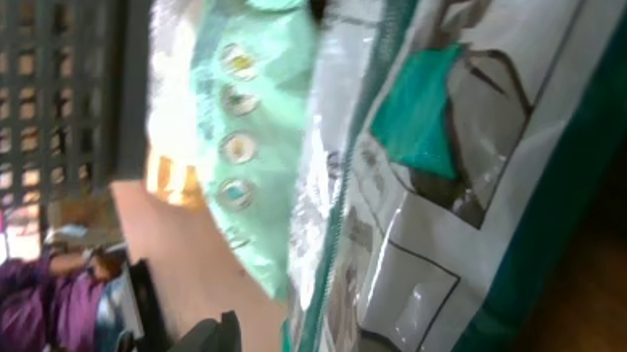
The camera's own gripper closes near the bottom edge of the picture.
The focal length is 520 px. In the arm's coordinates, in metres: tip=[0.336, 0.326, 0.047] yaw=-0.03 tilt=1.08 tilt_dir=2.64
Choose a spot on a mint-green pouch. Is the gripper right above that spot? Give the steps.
Mint-green pouch: at (253, 58)
Going straight down, the gripper lands at: (533, 305)
Error right in the picture ~ -0.090 m
Error up in the picture ~ 0.067 m
Picture right, in the arm's axes = (cos(yaw), sin(yaw)) = (cos(-0.03), sin(-0.03)) = (1.000, -0.030)
Picture up, in the arm's axes = (-sin(yaw), cos(yaw)) = (0.030, 1.000)
Move = error right * picture right + error up * picture up = -0.090 * (1.000, -0.030) + 0.067 * (0.030, 1.000) = (-0.088, 0.070) m
New position = tip + move = (0.336, 0.326) + (-0.088, 0.070) = (0.248, 0.396) m
Length of the move = sqrt((-0.088)**2 + 0.070**2) = 0.112 m
Lined up (within 0.02 m)? 0.112 >= 0.02, so no
